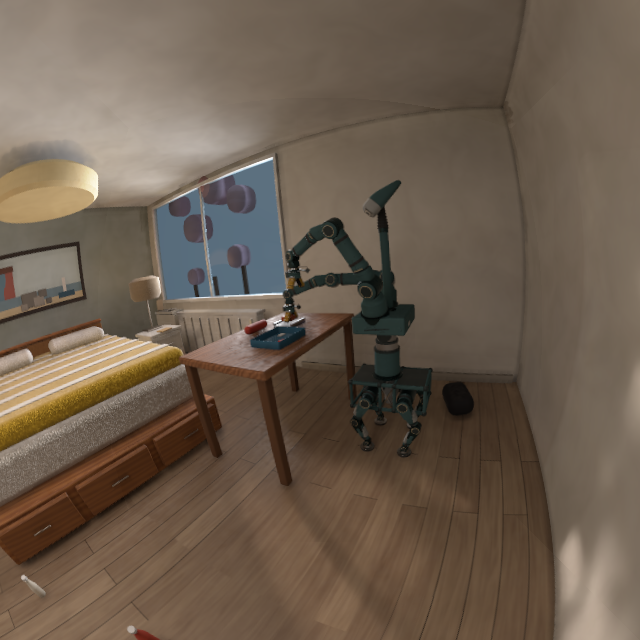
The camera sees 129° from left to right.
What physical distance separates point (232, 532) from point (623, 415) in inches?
69.61

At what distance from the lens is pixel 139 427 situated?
63.16 inches

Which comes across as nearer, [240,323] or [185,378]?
[185,378]

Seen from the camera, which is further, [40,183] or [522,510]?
[40,183]

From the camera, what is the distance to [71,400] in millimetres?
1209

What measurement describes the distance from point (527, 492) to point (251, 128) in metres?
3.466

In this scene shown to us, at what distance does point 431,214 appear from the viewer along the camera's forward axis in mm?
2254

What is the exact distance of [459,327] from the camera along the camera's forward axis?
239.1 centimetres

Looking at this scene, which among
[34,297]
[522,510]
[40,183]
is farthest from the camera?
[34,297]

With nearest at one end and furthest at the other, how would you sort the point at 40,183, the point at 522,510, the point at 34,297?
1. the point at 522,510
2. the point at 40,183
3. the point at 34,297

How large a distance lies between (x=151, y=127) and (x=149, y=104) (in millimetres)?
382

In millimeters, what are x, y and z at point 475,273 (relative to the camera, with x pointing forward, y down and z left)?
(2209, -408, -1365)

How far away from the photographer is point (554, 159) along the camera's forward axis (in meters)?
0.986

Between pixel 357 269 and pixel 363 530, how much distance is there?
132.1 centimetres

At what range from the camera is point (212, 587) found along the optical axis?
788 millimetres

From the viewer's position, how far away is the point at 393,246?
2.491 m

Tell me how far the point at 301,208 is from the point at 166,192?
95.91 inches

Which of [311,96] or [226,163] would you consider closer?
[311,96]

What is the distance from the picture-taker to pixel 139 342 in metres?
2.281

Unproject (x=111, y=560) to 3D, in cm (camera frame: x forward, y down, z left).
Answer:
(79.1, 124.6, 108.0)

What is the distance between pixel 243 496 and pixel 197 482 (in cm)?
35.5

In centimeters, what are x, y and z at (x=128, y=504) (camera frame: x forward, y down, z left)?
(122.0, 115.6, 120.0)

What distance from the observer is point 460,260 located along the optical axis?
2244 millimetres
